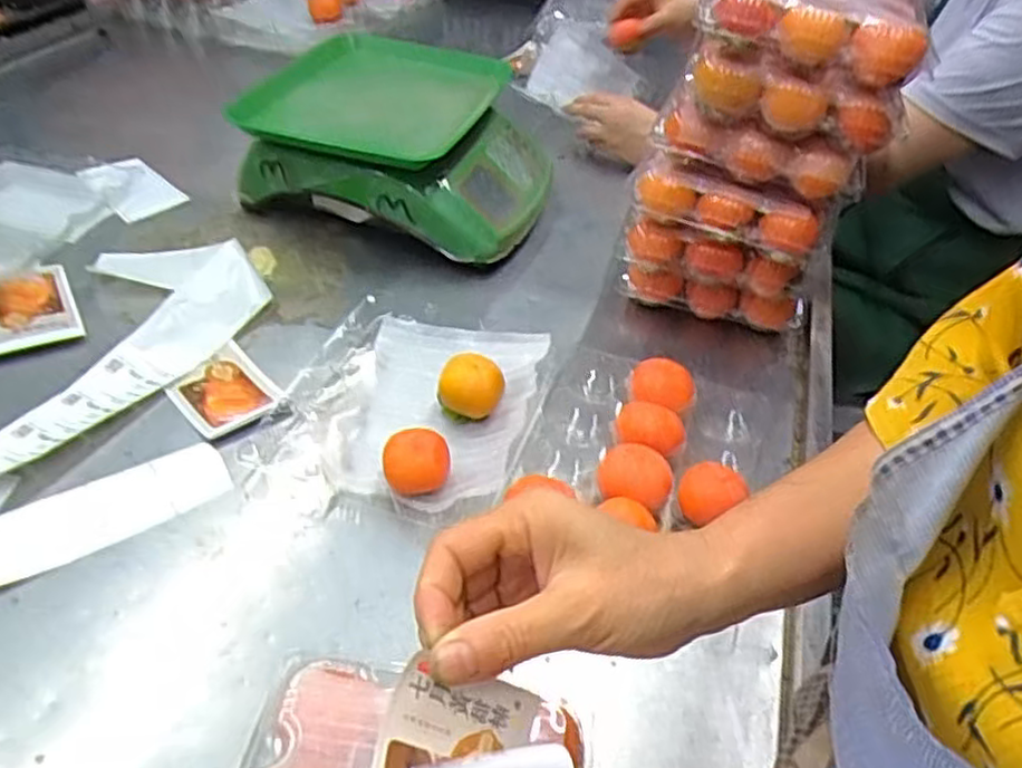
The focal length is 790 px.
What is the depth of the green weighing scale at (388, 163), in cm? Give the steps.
Edge pixels: (227, 106), (549, 189)
Real span ≈ 37.4 cm
Apparent span = sqrt((549 - 227)^2 + (189 - 106)^2) = 333 px
Distance from the camera = focal length * real span / apparent span = 790 * 37.4 / 333 = 88.7 cm
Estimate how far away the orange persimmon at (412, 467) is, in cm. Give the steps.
Edge pixels: (415, 427), (415, 497)
Real span ≈ 5.0 cm
Apparent span = 497 - 427 = 70 px
Distance from the camera = focal length * real span / apparent span = 790 * 5.0 / 70 = 56.4 cm
